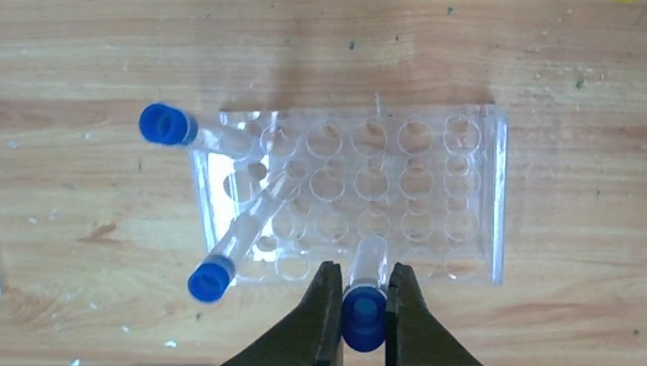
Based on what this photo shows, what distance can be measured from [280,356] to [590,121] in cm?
20.5

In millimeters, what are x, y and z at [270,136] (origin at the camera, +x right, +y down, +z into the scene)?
(-24, -22, 257)

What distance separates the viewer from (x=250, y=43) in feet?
0.817

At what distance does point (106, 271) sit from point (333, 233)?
126mm

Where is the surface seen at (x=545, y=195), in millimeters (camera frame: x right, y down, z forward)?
(107, 6, 244)

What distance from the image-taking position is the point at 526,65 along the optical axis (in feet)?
0.752

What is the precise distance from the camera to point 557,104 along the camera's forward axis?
0.231 metres

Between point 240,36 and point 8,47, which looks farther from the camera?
point 8,47

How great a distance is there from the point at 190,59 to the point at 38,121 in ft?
0.278

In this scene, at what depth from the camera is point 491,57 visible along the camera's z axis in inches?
9.10

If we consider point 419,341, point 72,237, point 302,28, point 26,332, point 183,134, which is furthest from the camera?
point 26,332

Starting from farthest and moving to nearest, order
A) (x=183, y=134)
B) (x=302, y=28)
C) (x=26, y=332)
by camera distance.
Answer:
(x=26, y=332) → (x=302, y=28) → (x=183, y=134)

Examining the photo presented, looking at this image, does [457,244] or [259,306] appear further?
[259,306]

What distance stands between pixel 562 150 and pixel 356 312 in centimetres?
17.3

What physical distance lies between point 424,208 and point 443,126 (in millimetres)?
41

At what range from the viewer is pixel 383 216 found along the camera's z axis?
26.0cm

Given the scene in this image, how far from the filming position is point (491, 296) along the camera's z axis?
264 millimetres

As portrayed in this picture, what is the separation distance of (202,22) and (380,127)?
0.092 m

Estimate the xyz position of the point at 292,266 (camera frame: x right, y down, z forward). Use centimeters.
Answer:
(-1.5, 4.4, 27.8)

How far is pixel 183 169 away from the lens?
27.3cm

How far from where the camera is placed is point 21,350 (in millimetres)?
323

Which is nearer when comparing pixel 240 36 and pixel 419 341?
pixel 419 341

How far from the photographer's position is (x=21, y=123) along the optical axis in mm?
280
